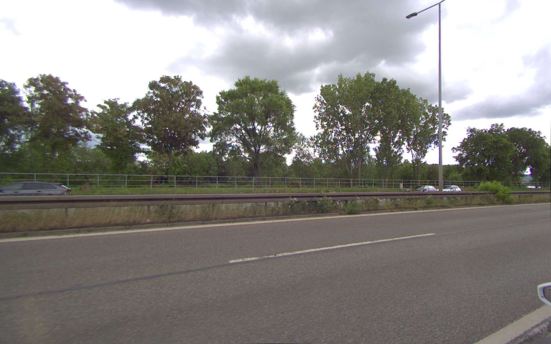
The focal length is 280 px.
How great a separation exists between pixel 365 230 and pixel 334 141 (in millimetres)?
42833

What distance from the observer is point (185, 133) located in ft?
93.3

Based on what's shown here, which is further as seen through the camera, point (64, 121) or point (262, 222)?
point (64, 121)

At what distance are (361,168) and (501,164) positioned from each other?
3669cm

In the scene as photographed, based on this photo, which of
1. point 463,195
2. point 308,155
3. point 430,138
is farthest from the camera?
point 430,138

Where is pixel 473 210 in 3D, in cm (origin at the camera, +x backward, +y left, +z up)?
(-1293, -894, -160)

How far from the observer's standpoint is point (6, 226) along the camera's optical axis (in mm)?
6365

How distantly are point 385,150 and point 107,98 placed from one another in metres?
44.2

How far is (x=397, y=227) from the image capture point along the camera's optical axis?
8128 millimetres

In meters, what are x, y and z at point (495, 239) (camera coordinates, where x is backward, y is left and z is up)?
(-6.83, -5.28, -1.53)

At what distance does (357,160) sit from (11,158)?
4233 centimetres

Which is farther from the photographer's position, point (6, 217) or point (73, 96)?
point (73, 96)

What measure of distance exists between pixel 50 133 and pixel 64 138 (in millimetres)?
1171

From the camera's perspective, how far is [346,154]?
45.5m

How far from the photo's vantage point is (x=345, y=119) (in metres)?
44.3

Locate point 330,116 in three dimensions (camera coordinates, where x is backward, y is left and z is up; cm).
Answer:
(-4534, -854, 892)

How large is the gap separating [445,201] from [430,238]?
10123 mm

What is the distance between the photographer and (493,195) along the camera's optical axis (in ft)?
60.1

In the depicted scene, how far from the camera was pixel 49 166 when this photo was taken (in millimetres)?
25255

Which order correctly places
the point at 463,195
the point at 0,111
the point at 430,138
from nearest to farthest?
the point at 463,195
the point at 0,111
the point at 430,138

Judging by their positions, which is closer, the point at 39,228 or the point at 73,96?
the point at 39,228

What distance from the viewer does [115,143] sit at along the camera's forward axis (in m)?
28.5

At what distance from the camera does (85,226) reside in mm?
6939
